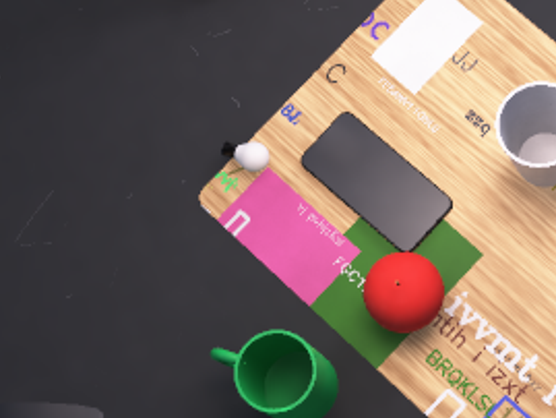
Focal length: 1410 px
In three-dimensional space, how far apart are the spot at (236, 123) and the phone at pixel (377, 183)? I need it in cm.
16
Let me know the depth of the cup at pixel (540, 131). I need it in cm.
132
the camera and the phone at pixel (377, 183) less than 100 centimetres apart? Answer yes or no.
No
